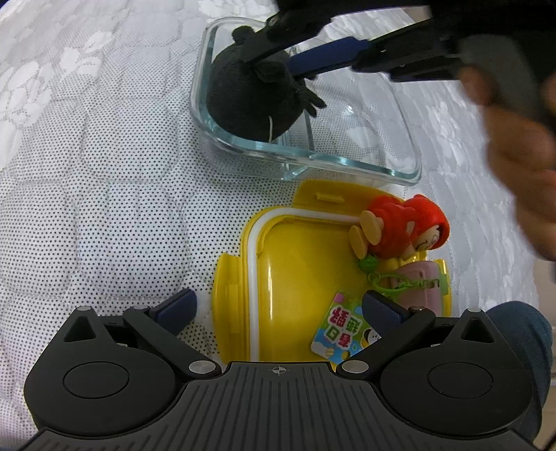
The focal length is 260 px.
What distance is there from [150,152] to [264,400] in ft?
0.751

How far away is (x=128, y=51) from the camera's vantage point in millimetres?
228

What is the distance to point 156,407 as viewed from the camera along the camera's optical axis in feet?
0.141

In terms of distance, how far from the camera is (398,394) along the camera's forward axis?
0.155 feet

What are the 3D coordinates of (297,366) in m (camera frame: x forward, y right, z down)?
(0.063, 0.005, 0.037)

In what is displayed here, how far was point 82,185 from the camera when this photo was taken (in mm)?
177

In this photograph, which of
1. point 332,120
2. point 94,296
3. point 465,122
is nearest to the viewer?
point 94,296

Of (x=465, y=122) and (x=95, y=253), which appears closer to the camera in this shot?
(x=95, y=253)

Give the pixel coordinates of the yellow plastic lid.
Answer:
(295,263)

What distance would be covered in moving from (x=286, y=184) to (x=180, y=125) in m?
0.124

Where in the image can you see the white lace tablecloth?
(87, 173)

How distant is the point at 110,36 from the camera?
221mm

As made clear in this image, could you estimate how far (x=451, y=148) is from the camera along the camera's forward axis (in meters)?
0.514

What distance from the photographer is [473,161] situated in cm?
57.1

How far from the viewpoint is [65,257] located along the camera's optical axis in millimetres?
157

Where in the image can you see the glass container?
(347, 161)

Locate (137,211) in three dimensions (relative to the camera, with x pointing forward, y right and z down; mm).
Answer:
(195, -118, -15)

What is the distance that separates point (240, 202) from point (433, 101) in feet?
2.184

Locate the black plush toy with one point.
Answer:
(250, 101)

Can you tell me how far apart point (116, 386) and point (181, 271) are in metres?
0.157

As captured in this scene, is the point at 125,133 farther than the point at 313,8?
Yes
